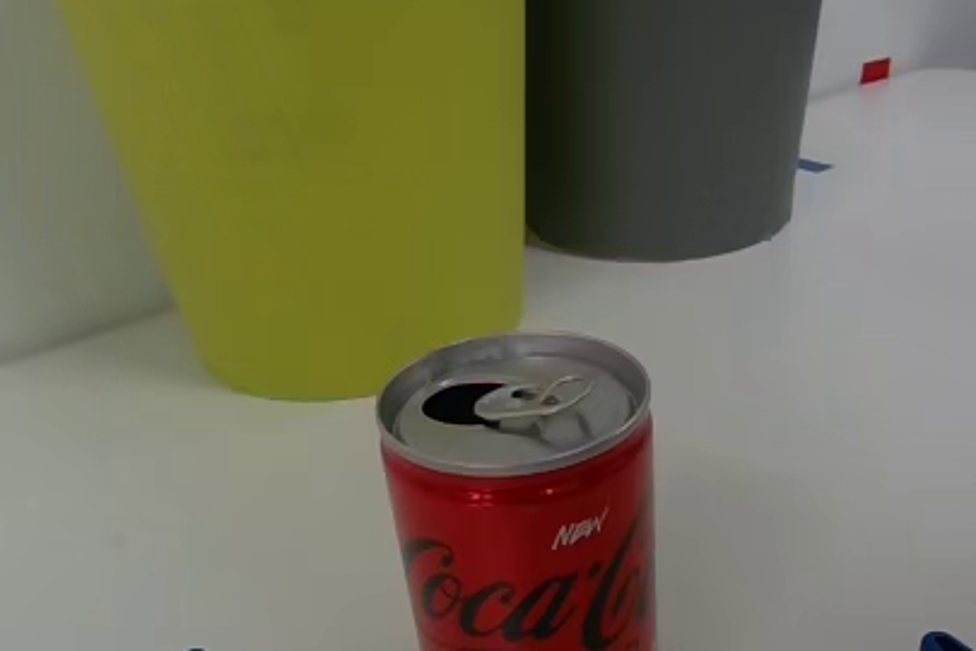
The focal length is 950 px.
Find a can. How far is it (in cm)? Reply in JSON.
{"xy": [524, 582], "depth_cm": 17.0}
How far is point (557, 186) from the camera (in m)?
0.51
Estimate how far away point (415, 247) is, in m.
0.38
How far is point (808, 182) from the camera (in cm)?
60.9
